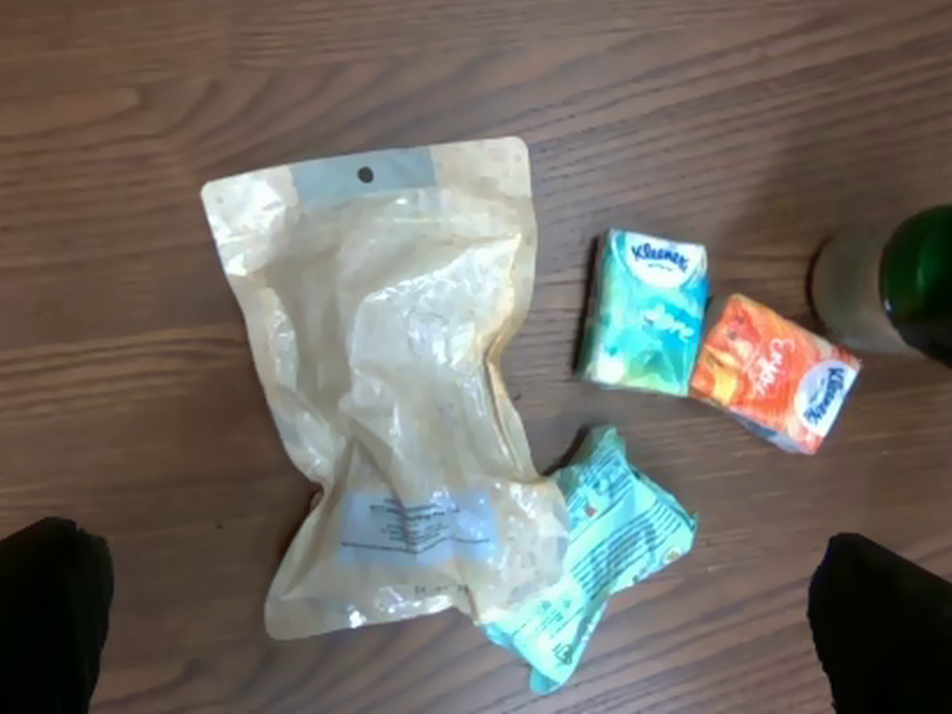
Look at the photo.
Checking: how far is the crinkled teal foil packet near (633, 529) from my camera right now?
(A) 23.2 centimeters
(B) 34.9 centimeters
B
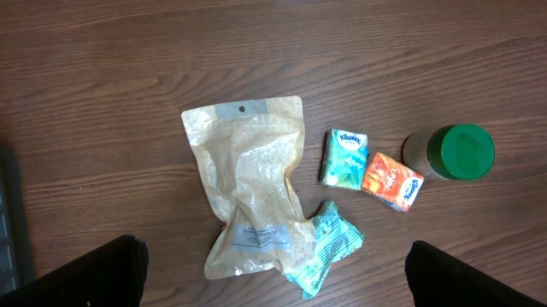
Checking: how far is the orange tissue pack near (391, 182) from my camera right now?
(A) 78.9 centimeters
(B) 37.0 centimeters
B
